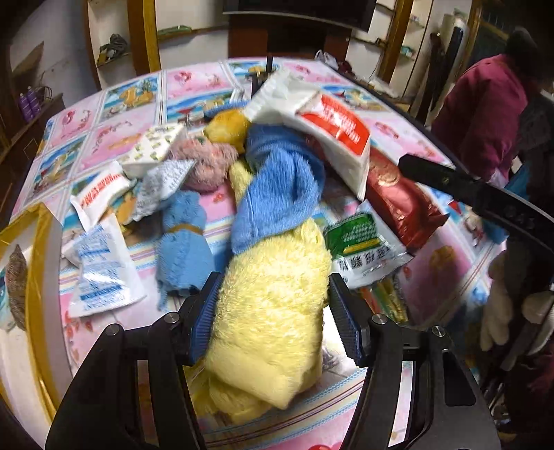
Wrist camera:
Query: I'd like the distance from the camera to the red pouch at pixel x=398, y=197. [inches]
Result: About 6.8 inches
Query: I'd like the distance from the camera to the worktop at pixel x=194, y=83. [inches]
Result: About 13.1 inches
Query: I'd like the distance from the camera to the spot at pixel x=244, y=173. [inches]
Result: About 6.7 inches
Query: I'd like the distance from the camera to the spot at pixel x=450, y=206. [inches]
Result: About 8.3 inches
